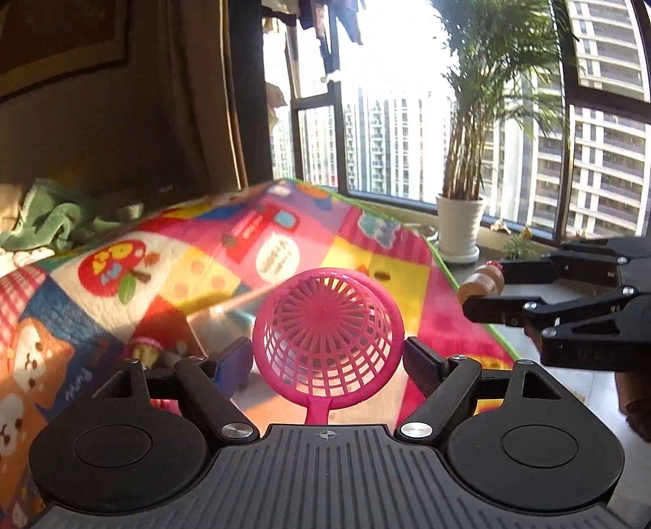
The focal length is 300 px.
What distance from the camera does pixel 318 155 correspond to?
311.1cm

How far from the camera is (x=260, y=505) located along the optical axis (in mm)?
39

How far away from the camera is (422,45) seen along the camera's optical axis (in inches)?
65.82

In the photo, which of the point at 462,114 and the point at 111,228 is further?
the point at 462,114

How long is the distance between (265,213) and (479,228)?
175.1 cm

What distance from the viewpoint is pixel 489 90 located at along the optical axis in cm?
138.9

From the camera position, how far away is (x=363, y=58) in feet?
6.981

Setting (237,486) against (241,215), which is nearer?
(237,486)

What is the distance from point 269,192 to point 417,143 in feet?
6.927

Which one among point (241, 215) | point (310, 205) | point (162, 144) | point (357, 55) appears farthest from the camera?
point (357, 55)

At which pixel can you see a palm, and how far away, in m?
(466, 108), 1.505 m

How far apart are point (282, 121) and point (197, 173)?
9.139ft

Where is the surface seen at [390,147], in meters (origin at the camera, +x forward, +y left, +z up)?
(2.513, -0.572, 1.071)

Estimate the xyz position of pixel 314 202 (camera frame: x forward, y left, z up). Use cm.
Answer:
(63.3, 2.4, 13.9)

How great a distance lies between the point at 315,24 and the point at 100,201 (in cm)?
164.4

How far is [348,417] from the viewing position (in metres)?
0.307

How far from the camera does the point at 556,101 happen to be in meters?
1.142

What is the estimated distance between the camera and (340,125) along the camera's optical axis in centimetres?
265.9
